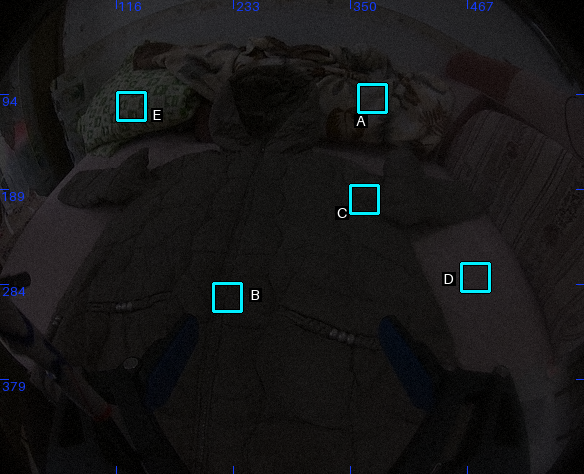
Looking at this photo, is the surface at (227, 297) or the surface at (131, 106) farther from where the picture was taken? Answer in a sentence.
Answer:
The surface at (131, 106) is further away.
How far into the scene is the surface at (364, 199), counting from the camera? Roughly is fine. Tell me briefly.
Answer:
Roughly 38 centimetres from the viewpoint.
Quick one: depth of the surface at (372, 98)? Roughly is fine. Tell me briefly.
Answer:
Depth: 52 centimetres.
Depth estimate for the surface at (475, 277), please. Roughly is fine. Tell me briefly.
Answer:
About 31 centimetres.
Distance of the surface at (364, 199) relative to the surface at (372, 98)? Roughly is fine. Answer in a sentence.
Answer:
It's about 41 centimetres.
